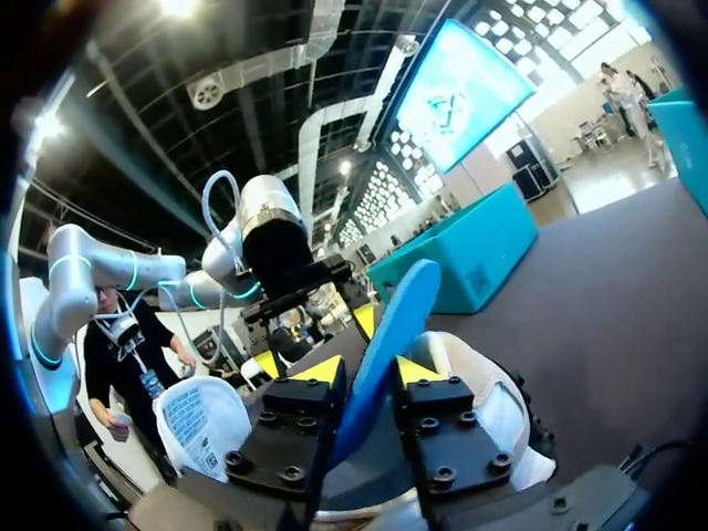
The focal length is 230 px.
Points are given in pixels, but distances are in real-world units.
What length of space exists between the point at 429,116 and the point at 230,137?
4.68 metres

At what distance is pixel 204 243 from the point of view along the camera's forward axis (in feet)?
17.42

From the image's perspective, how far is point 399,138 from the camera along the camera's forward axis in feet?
18.85

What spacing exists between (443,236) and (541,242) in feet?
0.83

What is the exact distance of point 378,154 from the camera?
6401 mm

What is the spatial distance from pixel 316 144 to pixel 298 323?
4452 mm

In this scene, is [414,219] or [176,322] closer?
[176,322]

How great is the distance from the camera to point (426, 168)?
18.874ft

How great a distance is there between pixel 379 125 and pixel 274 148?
3.10 meters

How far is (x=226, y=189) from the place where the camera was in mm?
4899

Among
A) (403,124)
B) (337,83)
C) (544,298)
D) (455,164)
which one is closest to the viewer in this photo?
(544,298)

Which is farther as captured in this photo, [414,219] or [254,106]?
[414,219]

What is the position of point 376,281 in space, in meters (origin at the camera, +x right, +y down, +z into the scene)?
(0.020, 0.025, 0.635)

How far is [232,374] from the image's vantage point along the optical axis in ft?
9.98

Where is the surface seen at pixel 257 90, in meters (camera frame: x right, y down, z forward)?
(-2.180, -3.542, 3.097)

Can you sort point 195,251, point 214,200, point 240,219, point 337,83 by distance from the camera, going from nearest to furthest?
1. point 240,219
2. point 337,83
3. point 214,200
4. point 195,251

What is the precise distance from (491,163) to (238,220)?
5455 mm

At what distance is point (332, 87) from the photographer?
3933 millimetres

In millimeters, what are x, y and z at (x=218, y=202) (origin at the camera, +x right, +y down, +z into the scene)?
(-3997, -1836, 5048)

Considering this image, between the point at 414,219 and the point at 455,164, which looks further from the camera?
the point at 414,219

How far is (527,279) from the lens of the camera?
319 millimetres

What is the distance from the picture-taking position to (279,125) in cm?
425.2

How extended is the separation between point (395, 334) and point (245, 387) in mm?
3898
